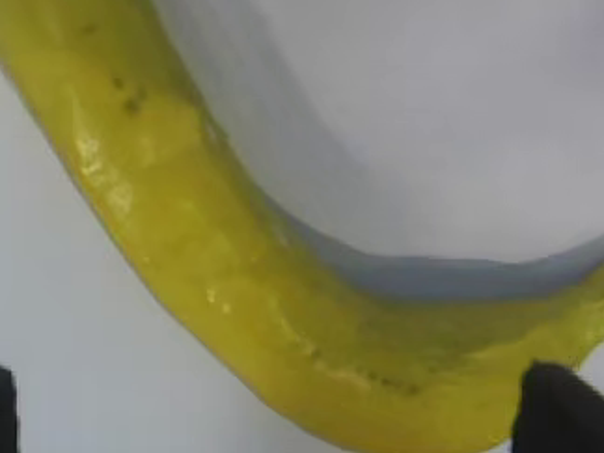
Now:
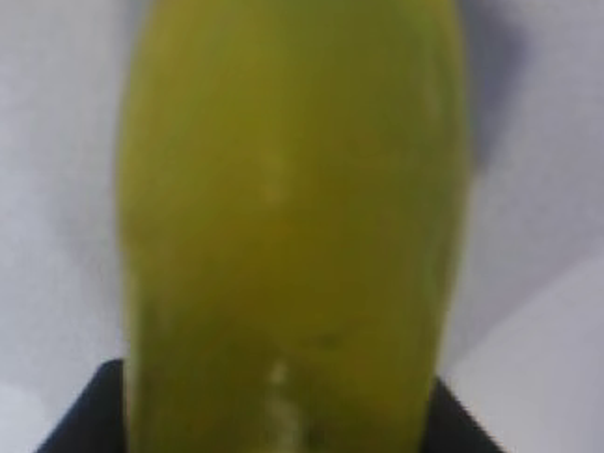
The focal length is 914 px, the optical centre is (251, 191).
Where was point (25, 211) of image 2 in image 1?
out of view
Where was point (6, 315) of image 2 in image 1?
out of view
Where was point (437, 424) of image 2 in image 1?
on the gripper
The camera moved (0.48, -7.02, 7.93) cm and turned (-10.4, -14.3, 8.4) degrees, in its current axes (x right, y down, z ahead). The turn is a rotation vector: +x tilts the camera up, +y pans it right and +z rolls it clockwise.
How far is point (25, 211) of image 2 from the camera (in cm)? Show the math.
In image 1: out of view, so can't triangulate
Depth by eye ≈ 11.7 cm
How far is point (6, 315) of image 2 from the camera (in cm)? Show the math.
In image 1: out of view, so can't triangulate
Depth by eye ≈ 12.7 cm
